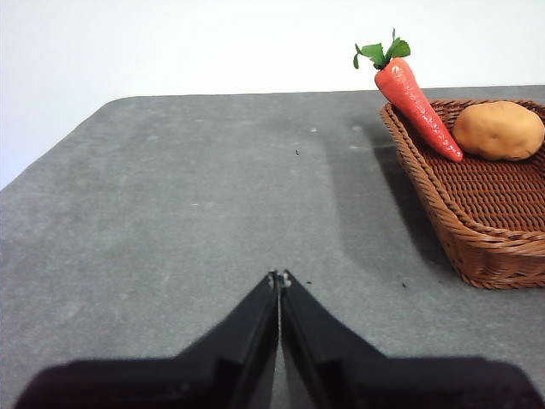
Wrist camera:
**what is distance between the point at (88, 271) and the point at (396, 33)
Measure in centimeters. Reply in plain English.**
They're about 62.5 cm apart.

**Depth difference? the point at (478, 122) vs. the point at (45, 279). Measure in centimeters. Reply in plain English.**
The point at (478, 122) sits 10.6 cm further back.

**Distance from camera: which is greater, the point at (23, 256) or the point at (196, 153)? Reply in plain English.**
The point at (196, 153), by depth.

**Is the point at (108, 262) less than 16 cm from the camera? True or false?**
false

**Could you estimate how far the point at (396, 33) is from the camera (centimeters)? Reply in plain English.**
Roughly 68.1 cm.

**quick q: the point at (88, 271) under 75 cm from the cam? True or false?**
true

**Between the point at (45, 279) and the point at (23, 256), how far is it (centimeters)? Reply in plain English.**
They're about 4.5 cm apart.

